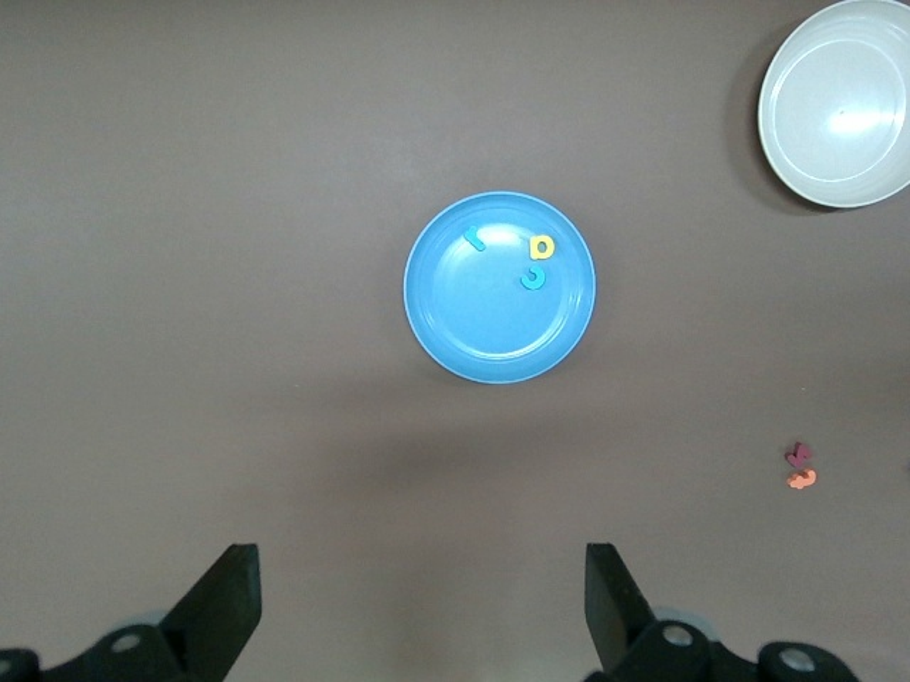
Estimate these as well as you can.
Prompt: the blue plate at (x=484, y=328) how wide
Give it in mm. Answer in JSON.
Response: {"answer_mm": 198}

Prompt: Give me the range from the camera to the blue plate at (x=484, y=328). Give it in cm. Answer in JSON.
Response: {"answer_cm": 58.9}

